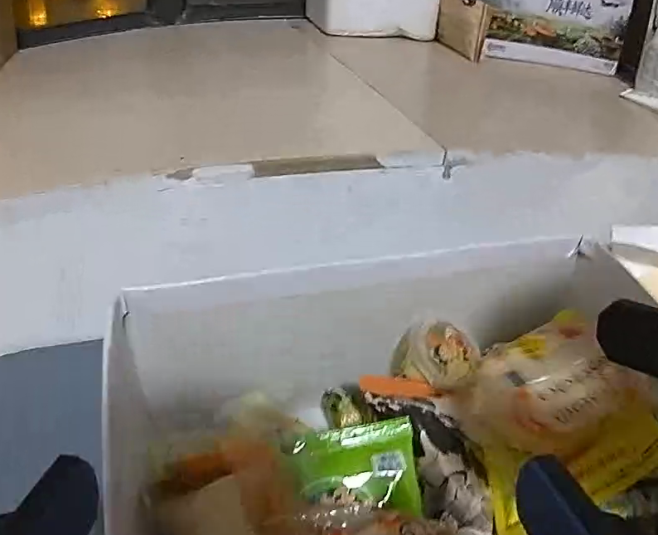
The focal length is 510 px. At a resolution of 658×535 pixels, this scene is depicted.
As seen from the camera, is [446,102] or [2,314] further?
[446,102]

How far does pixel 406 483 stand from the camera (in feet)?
0.709

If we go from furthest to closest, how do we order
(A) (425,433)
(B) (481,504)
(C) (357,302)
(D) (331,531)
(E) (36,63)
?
(E) (36,63)
(C) (357,302)
(A) (425,433)
(B) (481,504)
(D) (331,531)

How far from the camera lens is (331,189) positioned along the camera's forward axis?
0.342 m

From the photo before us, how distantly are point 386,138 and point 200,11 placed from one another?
21.10 inches

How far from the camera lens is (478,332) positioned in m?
0.310

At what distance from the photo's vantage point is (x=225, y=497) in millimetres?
187

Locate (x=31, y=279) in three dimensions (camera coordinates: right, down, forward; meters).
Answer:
(-0.202, 0.004, 0.306)

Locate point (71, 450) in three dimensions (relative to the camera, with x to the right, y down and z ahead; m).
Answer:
(-0.162, 0.113, 0.277)

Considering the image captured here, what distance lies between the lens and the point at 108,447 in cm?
15.6

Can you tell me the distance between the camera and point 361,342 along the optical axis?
11.20 inches

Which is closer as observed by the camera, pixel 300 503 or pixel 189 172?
pixel 300 503

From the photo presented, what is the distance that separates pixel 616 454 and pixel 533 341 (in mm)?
84

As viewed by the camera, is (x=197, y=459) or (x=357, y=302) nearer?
(x=197, y=459)

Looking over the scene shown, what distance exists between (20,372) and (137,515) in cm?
21.8

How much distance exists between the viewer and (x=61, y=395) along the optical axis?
31.0 cm

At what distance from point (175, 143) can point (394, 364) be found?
21.0 centimetres

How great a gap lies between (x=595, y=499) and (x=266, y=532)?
13.8 centimetres

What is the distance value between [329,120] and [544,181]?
0.602 feet

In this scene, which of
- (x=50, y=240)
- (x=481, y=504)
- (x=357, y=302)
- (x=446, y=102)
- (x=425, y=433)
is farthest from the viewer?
(x=446, y=102)

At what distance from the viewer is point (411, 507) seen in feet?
0.684

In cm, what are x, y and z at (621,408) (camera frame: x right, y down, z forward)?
(13.2, 6.0, 19.6)

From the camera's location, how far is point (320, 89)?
0.452m
